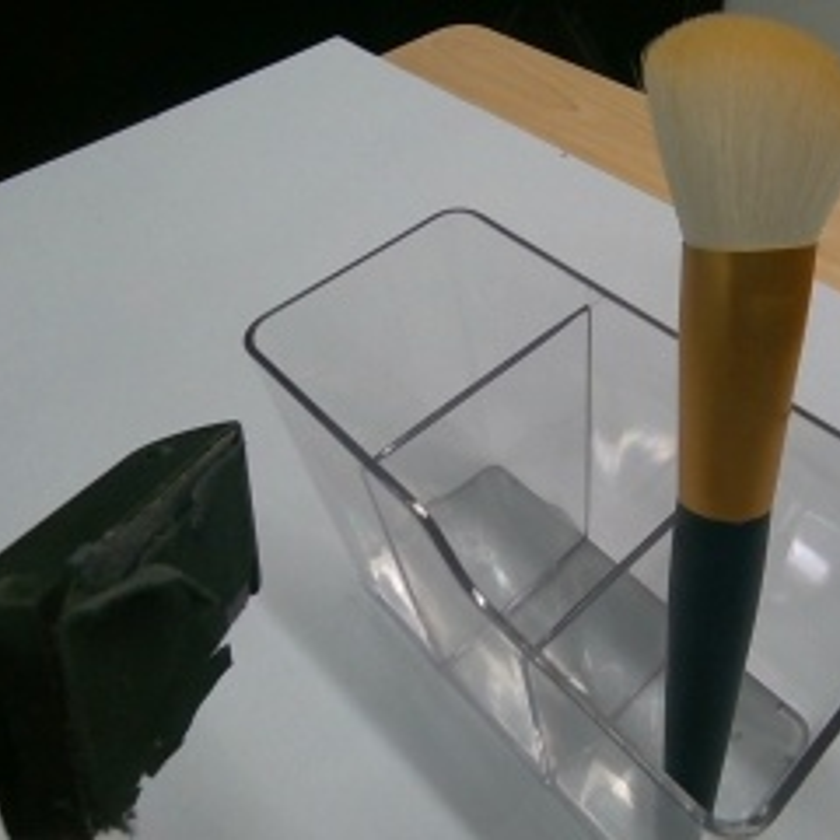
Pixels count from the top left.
If this photo were rotated 90 degrees counterclockwise, would the gold ferrule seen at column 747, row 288 end up nearer the top or bottom?

top

If the gold ferrule were pushed directly toward the centre of the photo, which way would it move in the image, left or right?

left

